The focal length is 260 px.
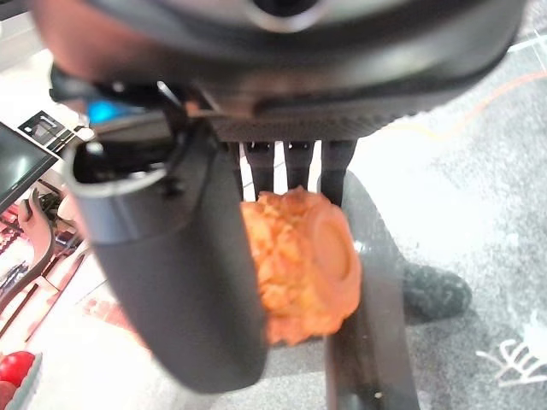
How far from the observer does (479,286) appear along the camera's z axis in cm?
10.7

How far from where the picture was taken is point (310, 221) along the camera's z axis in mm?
97

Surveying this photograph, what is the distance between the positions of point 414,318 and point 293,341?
0.064m

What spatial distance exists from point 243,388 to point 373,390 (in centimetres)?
6.5

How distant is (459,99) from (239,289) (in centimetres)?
20.2

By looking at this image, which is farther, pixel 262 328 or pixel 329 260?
pixel 329 260

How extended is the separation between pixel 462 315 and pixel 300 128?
10.0cm

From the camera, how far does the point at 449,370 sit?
9.8cm

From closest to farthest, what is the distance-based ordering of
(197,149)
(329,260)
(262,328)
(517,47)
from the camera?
1. (197,149)
2. (262,328)
3. (329,260)
4. (517,47)

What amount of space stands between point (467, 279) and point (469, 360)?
32mm

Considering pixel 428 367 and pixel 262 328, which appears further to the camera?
pixel 428 367

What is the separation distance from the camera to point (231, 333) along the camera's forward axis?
0.063 metres

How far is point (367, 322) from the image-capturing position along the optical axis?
4.90 inches

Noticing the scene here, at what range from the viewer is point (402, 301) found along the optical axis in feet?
0.404

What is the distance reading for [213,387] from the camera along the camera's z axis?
6.9cm

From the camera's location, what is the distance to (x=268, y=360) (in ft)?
0.516

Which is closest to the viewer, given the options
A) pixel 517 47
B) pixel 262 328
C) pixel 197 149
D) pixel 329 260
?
pixel 197 149

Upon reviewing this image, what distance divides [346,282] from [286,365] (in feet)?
0.259

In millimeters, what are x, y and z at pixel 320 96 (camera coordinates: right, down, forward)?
(10, -23, 51)

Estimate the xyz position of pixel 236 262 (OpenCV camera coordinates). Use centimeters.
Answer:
(-0.8, 1.1, 6.1)

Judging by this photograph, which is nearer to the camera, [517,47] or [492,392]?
[492,392]

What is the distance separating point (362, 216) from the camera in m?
0.173

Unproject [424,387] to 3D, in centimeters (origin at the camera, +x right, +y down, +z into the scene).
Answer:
(5.9, 6.6, 9.9)
